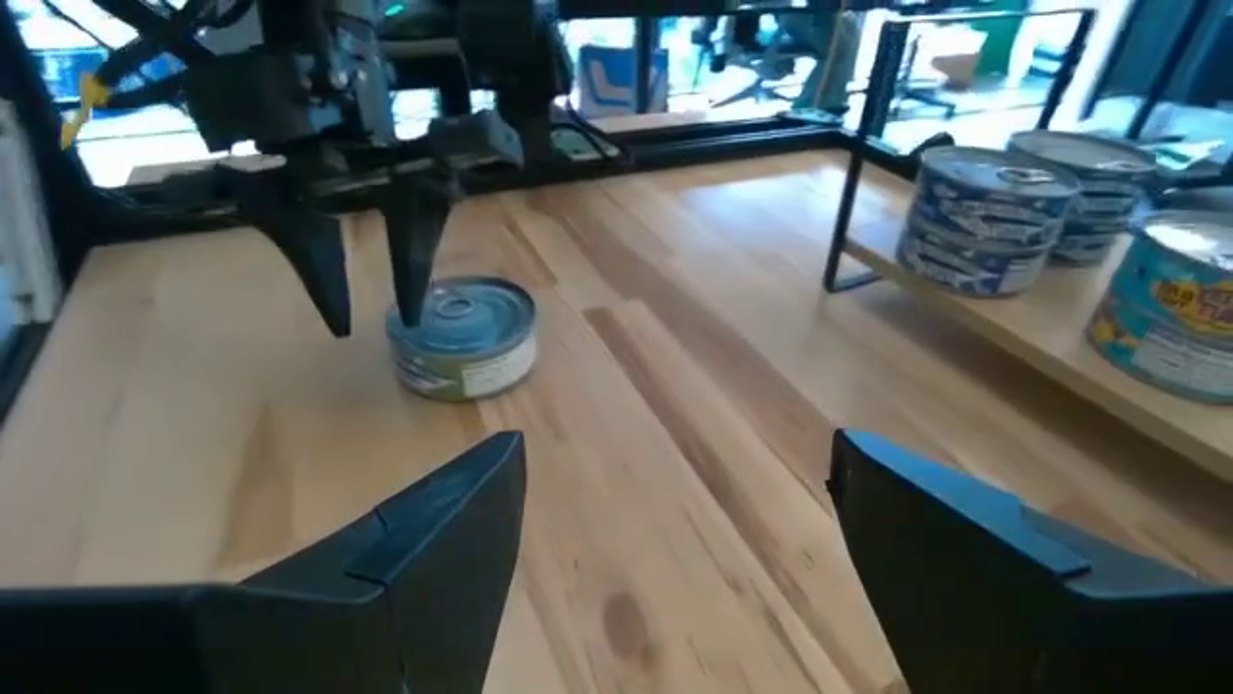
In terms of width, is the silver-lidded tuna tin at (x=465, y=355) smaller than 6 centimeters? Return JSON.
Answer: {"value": false}
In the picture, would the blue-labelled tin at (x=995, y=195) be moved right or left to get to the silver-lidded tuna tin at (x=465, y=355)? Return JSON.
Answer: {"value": "left"}
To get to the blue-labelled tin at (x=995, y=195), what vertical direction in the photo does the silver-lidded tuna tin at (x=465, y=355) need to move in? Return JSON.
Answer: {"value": "up"}
